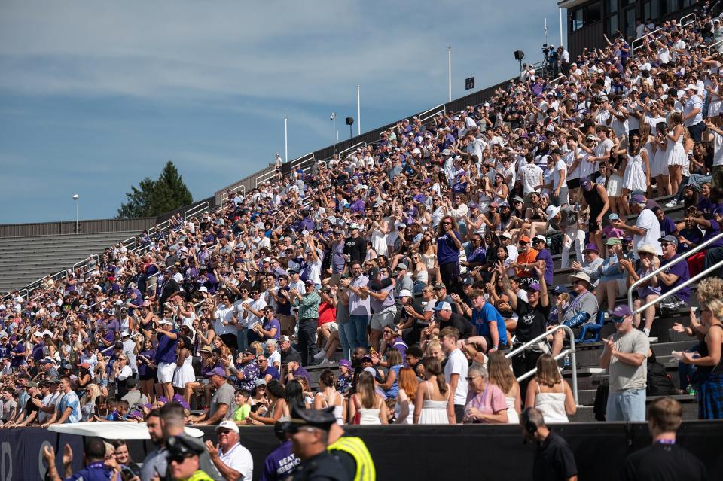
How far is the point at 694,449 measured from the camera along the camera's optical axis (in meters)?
6.11

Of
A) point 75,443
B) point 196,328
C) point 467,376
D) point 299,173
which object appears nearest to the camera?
point 467,376

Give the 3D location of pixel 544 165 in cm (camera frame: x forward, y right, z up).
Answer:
(1862, 356, 147)

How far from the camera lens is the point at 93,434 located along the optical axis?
956 centimetres

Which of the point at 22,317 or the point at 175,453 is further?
the point at 22,317

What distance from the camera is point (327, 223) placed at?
22672 mm

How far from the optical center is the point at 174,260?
2816 cm

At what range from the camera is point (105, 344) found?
23.8 m

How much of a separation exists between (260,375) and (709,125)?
7.91 metres

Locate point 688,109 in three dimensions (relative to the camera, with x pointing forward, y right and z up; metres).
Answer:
(16.59, 5.69, 2.28)

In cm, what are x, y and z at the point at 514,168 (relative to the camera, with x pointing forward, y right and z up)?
(1916, 308, 144)

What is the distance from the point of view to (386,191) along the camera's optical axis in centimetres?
2398

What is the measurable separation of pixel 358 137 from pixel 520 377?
92.8 ft

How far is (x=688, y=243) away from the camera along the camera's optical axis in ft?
40.6

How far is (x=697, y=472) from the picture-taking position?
17.8 ft

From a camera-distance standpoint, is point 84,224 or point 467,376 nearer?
point 467,376

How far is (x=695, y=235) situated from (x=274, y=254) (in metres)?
12.2

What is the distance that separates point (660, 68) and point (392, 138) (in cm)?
1085

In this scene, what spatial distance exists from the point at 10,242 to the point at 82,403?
31677 millimetres

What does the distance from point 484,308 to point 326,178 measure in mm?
17839

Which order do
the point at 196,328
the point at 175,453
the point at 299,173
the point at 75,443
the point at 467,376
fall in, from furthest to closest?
1. the point at 299,173
2. the point at 196,328
3. the point at 75,443
4. the point at 467,376
5. the point at 175,453

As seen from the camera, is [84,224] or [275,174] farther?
[84,224]

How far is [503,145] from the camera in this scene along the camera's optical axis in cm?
2194
